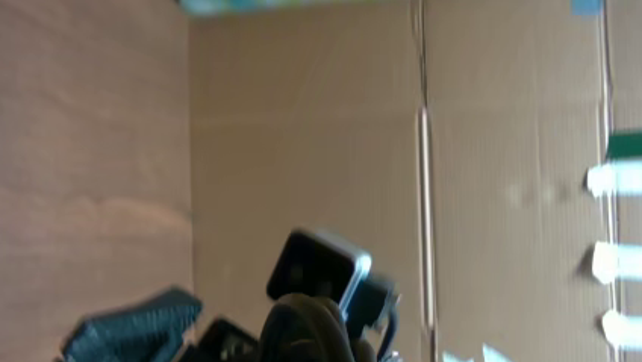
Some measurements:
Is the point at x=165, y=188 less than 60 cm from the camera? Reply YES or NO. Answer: NO
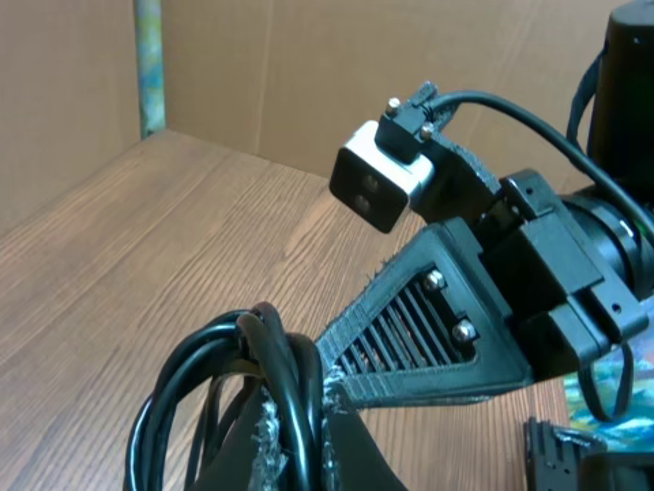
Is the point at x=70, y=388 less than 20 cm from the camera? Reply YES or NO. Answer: NO
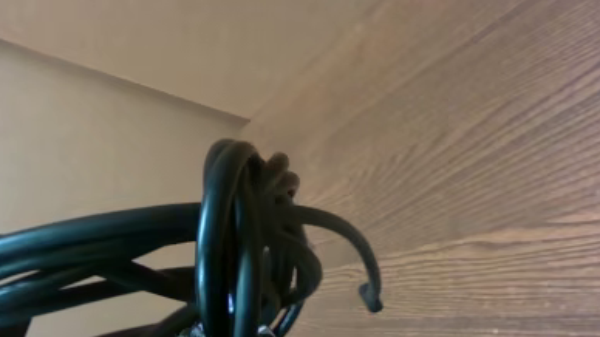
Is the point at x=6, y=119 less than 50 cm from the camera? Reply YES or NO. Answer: NO
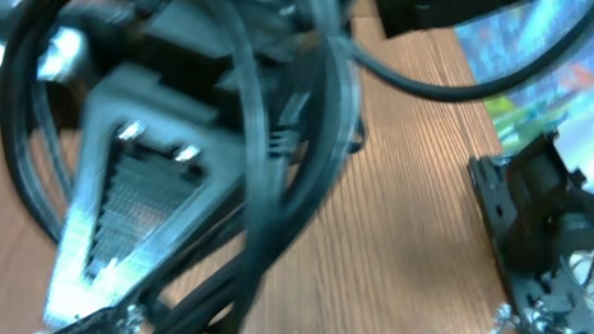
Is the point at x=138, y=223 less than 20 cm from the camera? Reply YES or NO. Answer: YES
